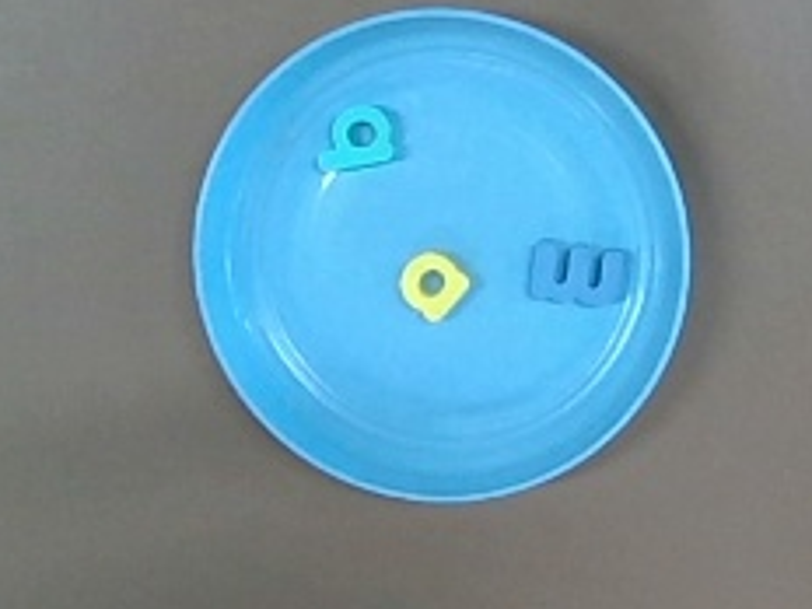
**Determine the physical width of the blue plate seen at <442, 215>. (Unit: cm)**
Approx. 19.8 cm.

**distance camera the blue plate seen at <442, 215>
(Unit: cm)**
Approx. 55.7 cm.

